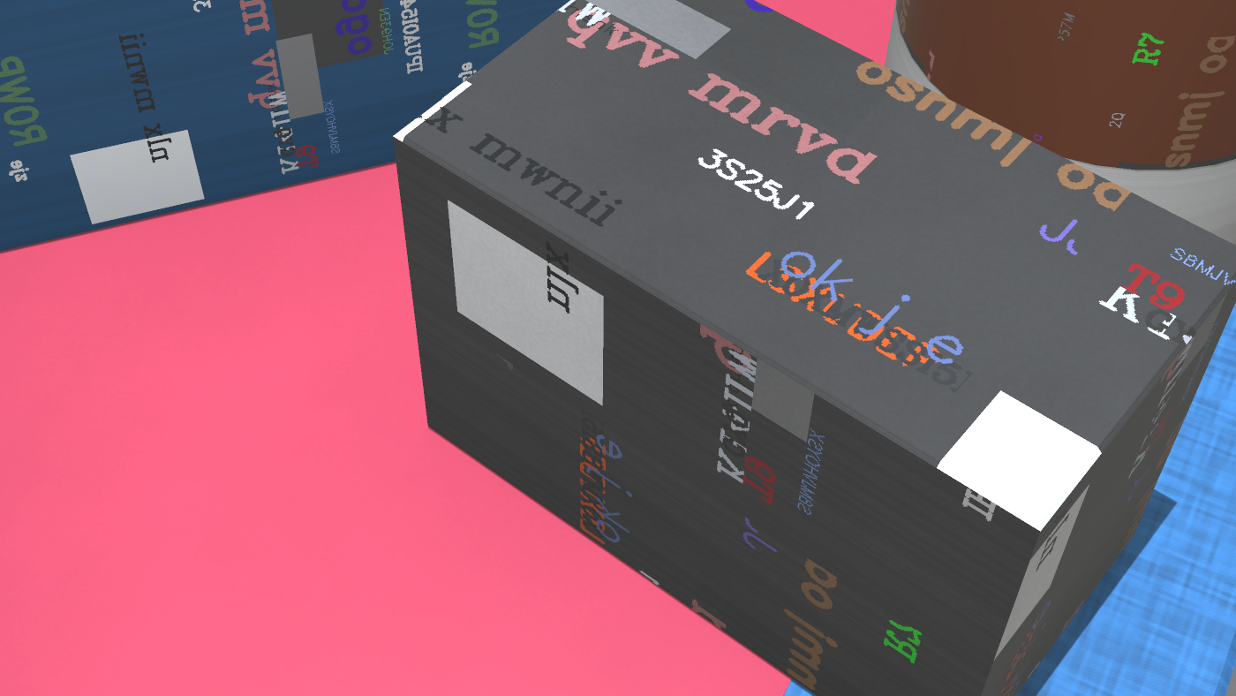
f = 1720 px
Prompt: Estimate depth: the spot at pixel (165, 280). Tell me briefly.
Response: It's about 359 millimeters away.

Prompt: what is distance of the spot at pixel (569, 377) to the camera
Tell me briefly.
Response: Its depth is about 287 millimeters.

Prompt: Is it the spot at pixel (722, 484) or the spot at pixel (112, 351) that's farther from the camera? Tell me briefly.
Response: The spot at pixel (112, 351), by depth.

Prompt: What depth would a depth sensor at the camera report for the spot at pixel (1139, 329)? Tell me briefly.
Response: About 251 millimeters.

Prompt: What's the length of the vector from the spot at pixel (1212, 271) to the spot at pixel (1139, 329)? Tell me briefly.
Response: About 17 millimeters apart.

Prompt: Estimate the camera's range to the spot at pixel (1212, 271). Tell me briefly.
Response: Looks like 258 millimeters.

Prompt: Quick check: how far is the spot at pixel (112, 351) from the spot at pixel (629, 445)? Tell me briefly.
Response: roughly 121 millimeters

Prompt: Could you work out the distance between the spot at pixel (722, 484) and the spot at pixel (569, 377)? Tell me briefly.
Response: About 32 millimeters.

